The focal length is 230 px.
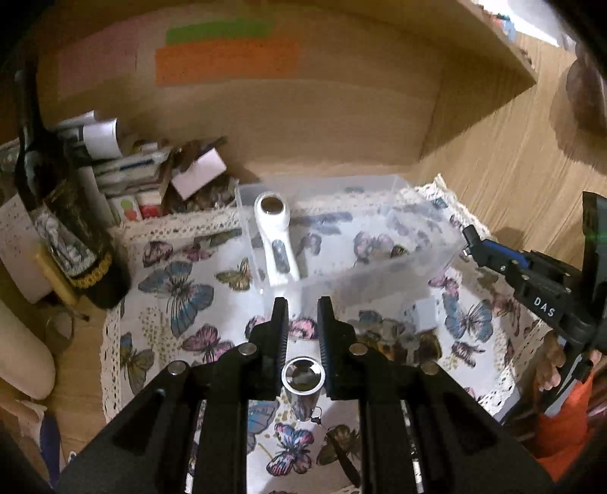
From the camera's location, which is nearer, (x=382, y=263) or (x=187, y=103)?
(x=382, y=263)

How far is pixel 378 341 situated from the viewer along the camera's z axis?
223 millimetres

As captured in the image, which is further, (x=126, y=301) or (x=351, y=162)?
(x=351, y=162)

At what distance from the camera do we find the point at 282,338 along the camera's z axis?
0.290ft

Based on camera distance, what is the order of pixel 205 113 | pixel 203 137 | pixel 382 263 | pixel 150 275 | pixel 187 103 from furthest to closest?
pixel 203 137 > pixel 205 113 > pixel 187 103 > pixel 150 275 > pixel 382 263

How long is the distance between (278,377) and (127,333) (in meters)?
0.223

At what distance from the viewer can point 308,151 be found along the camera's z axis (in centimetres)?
38.8

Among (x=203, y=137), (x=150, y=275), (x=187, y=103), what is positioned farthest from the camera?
(x=203, y=137)

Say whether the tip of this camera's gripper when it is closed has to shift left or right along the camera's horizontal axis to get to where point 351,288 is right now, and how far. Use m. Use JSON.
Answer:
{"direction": "right", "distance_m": 0.046}

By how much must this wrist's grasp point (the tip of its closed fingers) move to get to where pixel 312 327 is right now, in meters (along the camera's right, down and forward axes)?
(0.010, 0.050, 0.098)

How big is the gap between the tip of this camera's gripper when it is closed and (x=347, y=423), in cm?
13.1

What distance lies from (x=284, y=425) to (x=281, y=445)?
2.1 cm

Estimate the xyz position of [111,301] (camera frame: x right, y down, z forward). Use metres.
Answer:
(-0.229, 0.067, 0.202)

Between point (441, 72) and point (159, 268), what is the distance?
0.611 meters

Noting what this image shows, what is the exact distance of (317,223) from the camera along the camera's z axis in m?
0.353

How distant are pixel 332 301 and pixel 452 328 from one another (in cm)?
16.5

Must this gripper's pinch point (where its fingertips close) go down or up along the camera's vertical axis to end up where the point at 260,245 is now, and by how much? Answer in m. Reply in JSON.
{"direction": "up", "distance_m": 0.035}

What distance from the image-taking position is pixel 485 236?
0.343 meters

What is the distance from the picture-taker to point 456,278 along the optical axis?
0.297 m

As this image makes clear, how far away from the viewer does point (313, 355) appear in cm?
20.7

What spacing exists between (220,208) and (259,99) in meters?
0.175

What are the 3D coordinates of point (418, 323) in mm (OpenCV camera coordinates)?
(121, 82, 215)

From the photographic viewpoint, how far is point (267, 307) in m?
0.198

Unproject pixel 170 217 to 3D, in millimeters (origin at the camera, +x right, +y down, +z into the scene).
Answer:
(-165, -34, 254)

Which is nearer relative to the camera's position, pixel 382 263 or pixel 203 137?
pixel 382 263

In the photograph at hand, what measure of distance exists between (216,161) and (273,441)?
12.33 inches

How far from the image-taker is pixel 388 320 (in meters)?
0.243
